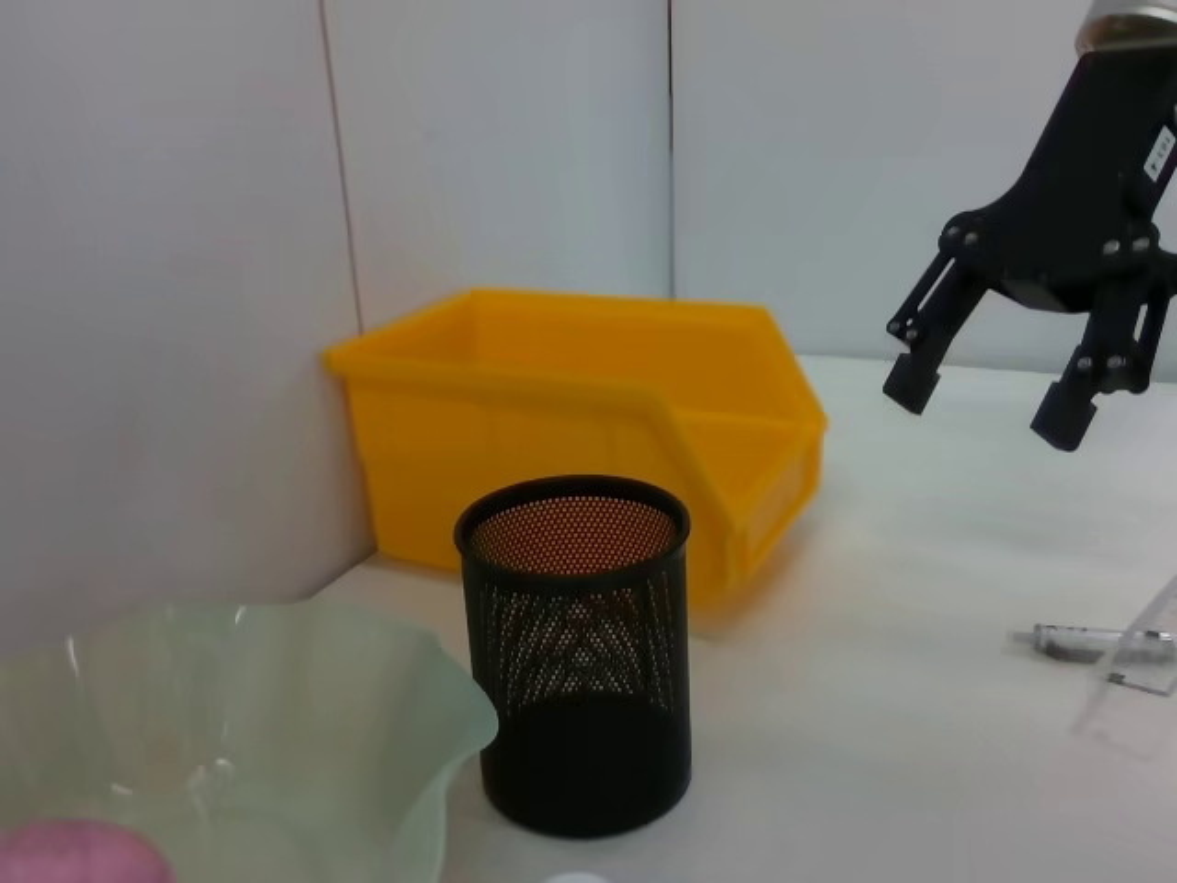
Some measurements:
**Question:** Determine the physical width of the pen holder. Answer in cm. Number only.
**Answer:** 7.5

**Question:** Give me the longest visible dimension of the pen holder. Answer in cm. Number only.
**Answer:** 13.0

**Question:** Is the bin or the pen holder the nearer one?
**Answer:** pen holder

